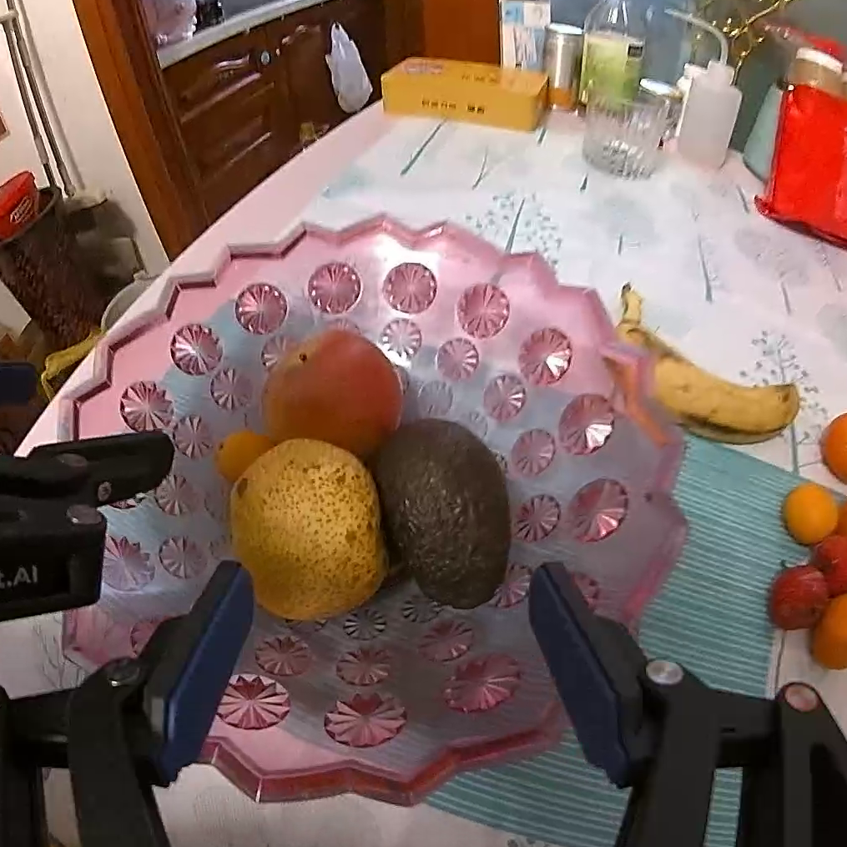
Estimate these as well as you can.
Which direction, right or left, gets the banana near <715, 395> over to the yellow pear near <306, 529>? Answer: left
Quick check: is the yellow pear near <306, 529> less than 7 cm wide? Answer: yes
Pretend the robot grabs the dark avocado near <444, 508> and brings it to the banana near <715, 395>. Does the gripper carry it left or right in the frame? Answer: right
